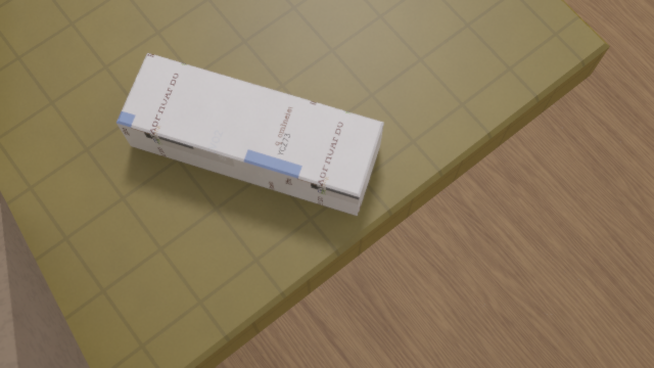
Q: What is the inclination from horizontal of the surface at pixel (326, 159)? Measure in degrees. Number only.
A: 0
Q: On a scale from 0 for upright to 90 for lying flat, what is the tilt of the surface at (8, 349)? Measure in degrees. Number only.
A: 48
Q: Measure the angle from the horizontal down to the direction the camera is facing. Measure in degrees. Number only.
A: 71
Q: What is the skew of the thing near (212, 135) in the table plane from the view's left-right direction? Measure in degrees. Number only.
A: 18
